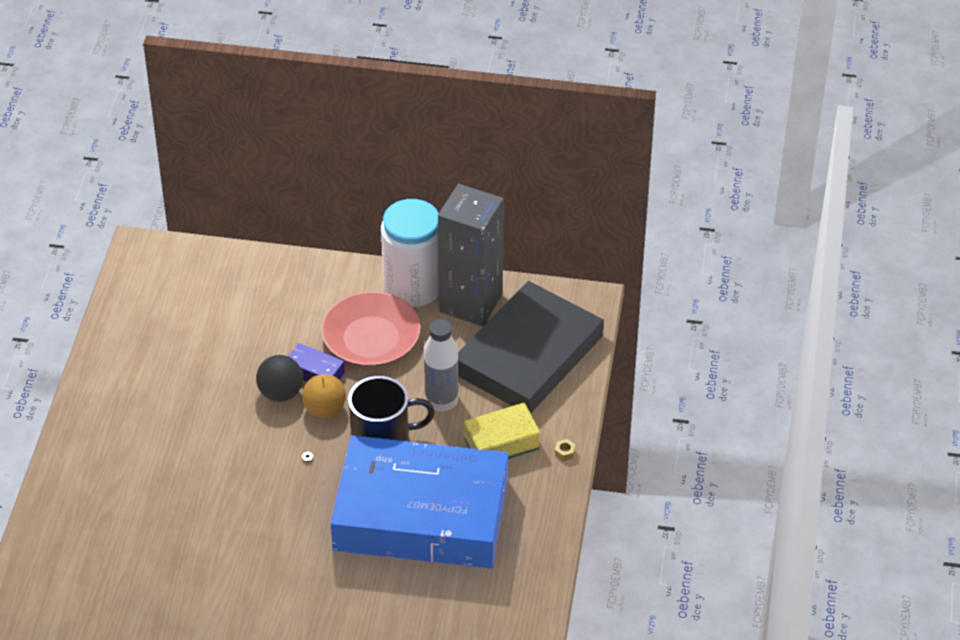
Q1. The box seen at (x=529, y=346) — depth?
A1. Roughly 347 centimetres

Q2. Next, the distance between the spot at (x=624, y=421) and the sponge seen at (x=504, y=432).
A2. Roughly 89 centimetres

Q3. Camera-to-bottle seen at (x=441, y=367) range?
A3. Roughly 337 centimetres

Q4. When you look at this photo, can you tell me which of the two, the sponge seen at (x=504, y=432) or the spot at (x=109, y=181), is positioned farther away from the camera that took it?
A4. The spot at (x=109, y=181)

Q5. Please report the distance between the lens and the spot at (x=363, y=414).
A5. Roughly 341 centimetres

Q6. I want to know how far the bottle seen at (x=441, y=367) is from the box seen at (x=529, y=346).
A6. Roughly 16 centimetres

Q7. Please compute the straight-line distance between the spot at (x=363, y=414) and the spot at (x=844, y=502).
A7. Roughly 126 centimetres

